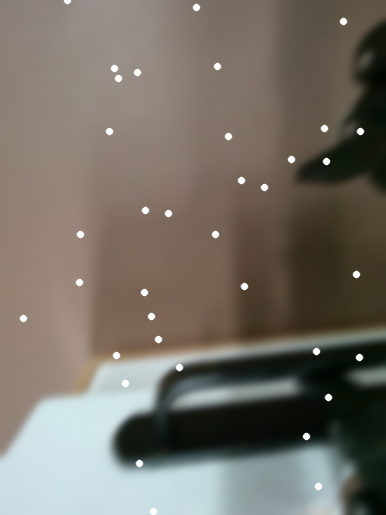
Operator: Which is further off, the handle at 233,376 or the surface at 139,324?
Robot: surface at 139,324
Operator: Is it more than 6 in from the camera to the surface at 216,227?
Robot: Yes.
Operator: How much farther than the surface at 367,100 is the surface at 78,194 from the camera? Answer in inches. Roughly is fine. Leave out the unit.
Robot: 6
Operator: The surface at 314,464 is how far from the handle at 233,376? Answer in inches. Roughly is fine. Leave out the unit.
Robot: 2
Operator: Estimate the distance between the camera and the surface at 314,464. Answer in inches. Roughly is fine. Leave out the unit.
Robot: 5
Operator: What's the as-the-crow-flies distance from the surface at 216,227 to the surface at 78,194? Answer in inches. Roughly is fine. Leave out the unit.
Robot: 5
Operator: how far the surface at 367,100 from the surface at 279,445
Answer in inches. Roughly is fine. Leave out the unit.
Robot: 6
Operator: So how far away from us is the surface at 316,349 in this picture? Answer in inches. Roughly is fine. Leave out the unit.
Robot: 6
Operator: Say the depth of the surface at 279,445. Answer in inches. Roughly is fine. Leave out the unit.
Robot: 6
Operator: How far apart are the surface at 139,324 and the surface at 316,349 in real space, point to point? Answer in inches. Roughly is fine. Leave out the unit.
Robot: 8
